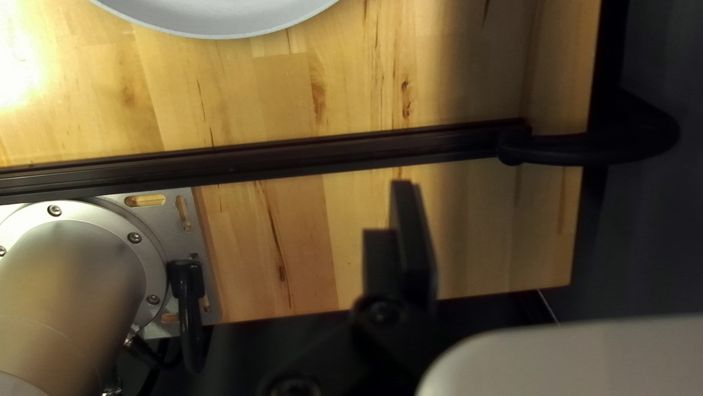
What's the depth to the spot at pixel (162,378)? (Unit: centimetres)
Its depth is about 51.1 centimetres.
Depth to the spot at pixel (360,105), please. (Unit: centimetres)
Its depth is about 38.5 centimetres.
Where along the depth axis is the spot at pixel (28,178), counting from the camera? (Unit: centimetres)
38.6 centimetres from the camera.
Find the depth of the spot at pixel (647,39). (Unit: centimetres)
44.8 centimetres from the camera.
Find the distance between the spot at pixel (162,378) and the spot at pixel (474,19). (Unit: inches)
I'd say 15.8 inches.
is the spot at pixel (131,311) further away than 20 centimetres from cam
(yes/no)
Yes.
